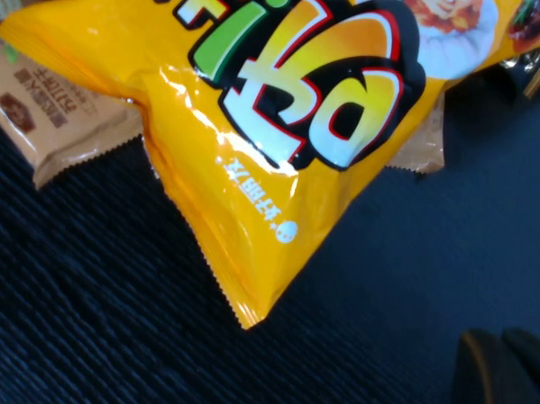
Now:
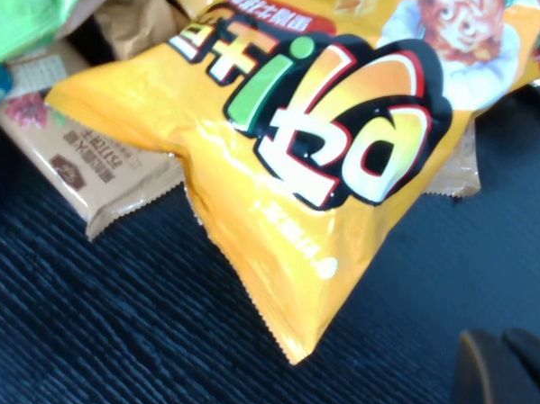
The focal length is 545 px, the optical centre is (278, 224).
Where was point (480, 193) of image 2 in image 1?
[443, 171]
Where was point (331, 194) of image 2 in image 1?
[296, 155]
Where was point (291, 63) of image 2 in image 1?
[264, 12]
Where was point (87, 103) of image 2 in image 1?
[41, 38]
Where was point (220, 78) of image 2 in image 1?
[187, 21]
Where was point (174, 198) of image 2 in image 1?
[131, 151]
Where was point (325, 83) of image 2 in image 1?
[299, 36]
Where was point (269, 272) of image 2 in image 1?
[226, 232]
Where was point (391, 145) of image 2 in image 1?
[361, 108]
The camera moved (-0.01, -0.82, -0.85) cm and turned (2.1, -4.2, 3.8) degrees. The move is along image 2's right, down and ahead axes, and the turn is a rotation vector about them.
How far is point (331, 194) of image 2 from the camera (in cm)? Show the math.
Same point in image 1: (296, 155)
Lens distortion: small
With the camera's turn undone = (296, 155) rotated by (-2.1, 4.2, -3.8) degrees = (332, 173)
Shift in y = 173 - 194 = -21 px
Pixels from centre = 173 - 224 = -51 px
Depth = (focal length * move down - pixels from centre * move ahead) / shift = (545 * (-0.82) - (-51) * (-0.85)) / (-21) = (-446.9 - 43.35) / (-21) = -490.25 / (-21) = 23.3 cm
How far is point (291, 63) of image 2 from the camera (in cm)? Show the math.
Same point in image 1: (264, 12)
Lens distortion: small
With the camera's turn undone = (264, 12) rotated by (-2.1, 4.2, -3.8) degrees = (291, 35)
Shift in y = 35 - 63 = -28 px
Pixels from centre = 35 - 224 = -189 px
Depth = (focal length * move down - pixels from centre * move ahead) / shift = (545 * (-0.82) - (-189) * (-0.85)) / (-28) = (-446.9 - 160.65) / (-28) = -607.55 / (-28) = 21.7 cm
